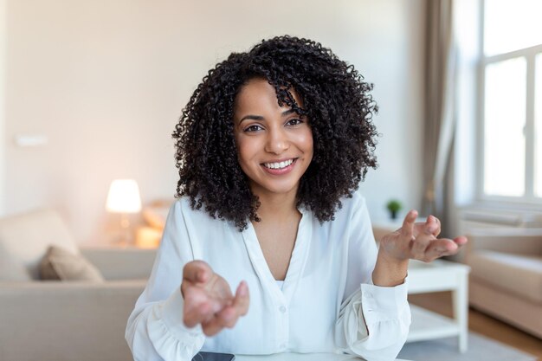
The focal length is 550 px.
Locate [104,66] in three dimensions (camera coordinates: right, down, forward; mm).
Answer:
(-1432, -982, 4766)

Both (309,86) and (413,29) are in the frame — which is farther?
(413,29)

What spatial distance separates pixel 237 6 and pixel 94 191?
2160 millimetres

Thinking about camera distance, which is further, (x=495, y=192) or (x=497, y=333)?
(x=495, y=192)

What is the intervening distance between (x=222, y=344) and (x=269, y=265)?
199 millimetres

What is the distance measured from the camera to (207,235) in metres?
1.23

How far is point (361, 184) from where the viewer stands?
578 cm

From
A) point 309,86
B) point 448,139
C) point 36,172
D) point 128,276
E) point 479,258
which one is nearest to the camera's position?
point 309,86

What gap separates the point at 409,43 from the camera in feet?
19.3

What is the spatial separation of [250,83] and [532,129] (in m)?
4.19

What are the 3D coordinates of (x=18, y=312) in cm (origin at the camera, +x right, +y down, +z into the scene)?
(-90, 47, 198)

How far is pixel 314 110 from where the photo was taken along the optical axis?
124 centimetres

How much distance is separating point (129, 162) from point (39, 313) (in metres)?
2.95

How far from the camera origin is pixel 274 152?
1168 mm

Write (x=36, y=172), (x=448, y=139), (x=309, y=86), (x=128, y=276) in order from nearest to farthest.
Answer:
(x=309, y=86)
(x=128, y=276)
(x=36, y=172)
(x=448, y=139)

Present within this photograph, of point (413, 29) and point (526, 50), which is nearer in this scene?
point (526, 50)

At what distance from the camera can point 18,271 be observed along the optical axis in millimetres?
2178

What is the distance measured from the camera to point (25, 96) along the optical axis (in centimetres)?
450

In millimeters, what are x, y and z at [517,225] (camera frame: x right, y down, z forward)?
(2049, 375, 4613)

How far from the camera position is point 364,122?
1349mm

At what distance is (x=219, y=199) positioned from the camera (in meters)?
1.23

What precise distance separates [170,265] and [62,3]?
4136 millimetres

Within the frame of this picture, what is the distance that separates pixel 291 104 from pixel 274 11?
4.45m
